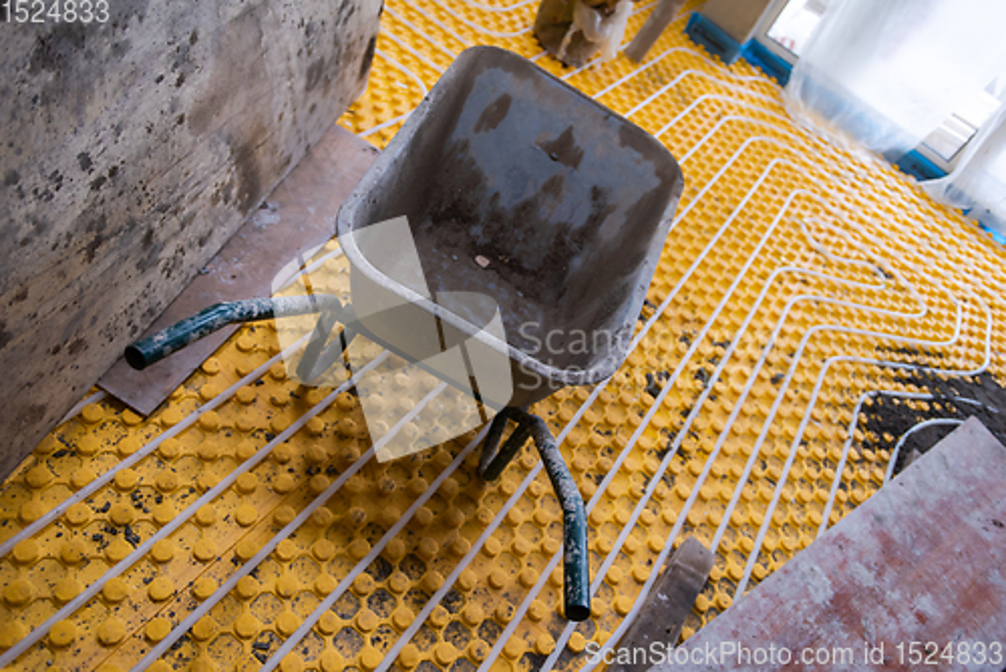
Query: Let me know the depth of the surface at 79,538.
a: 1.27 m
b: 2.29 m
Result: a
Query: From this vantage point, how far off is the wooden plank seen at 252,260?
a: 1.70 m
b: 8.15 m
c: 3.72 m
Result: a
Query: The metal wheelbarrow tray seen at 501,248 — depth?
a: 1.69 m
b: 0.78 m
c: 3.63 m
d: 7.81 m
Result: a
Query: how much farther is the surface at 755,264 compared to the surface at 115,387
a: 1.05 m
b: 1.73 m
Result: a
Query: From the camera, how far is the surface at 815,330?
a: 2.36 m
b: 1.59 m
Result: a
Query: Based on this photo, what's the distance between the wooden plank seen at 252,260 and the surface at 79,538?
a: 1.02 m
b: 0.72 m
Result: b
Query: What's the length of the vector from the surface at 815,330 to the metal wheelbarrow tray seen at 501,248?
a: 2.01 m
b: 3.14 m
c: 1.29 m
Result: c
